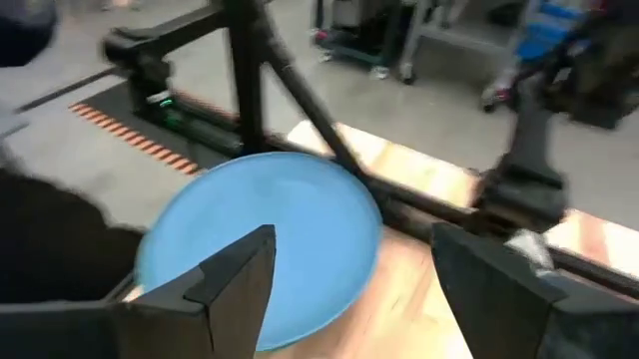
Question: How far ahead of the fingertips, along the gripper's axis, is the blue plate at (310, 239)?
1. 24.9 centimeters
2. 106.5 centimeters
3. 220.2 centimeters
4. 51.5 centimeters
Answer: 1. 24.9 centimeters

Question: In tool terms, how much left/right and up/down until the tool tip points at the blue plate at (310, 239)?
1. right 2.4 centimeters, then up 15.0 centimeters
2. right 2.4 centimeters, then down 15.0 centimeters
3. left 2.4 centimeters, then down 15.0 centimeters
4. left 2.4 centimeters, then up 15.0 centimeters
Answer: 3. left 2.4 centimeters, then down 15.0 centimeters

